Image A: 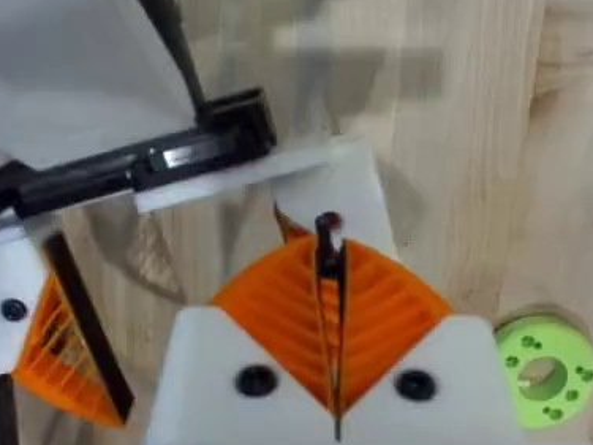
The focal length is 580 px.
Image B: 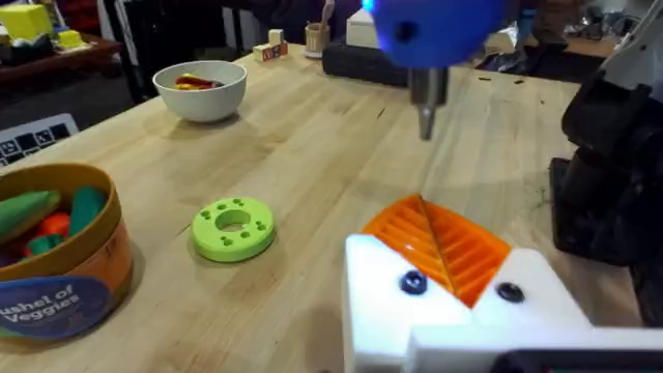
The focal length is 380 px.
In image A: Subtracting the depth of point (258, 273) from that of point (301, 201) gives 4.2 cm.
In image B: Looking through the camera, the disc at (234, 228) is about 42.2 cm away.
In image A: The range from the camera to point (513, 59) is 37.9 cm.
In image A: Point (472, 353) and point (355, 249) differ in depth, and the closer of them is point (472, 353).
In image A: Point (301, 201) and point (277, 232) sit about 19.1 cm from each other.
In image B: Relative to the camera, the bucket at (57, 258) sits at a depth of 26.4 cm.
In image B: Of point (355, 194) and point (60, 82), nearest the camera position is point (355, 194).
